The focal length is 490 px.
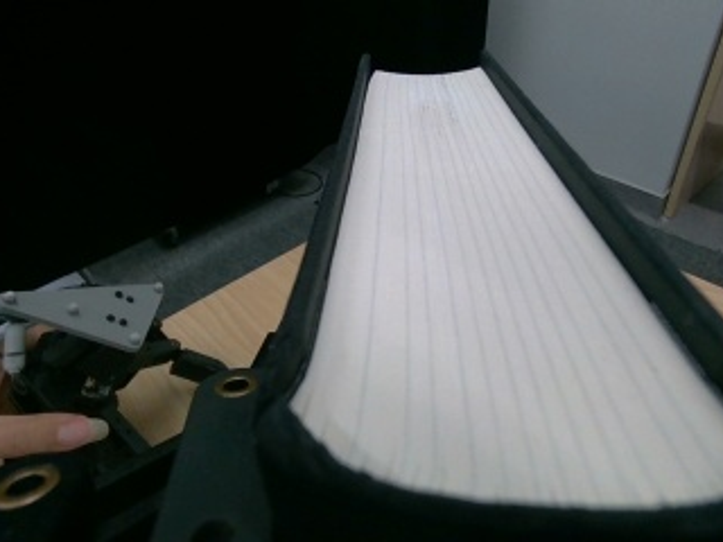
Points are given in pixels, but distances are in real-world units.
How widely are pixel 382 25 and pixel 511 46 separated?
43.2cm

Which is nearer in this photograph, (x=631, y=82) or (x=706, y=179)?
(x=631, y=82)

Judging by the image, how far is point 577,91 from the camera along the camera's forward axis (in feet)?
4.894

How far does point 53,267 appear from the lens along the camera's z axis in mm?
1365

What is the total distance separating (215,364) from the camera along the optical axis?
0.404m

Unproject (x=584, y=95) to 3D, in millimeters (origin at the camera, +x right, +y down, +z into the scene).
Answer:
(696, -548, 1481)

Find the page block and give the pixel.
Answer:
(504, 294)

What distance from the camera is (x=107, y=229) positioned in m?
1.410

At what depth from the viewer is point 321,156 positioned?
1.970m

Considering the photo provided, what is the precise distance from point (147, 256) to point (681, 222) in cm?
169.2

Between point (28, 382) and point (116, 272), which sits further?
point (116, 272)

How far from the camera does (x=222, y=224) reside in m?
1.726

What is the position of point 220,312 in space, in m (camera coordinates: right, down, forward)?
(-0.137, 0.041, 0.490)

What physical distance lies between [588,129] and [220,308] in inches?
56.68

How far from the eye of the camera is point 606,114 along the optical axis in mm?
1459

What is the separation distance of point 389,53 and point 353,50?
0.410 feet

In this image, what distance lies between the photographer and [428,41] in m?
1.421

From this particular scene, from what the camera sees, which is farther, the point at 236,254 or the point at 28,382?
the point at 236,254
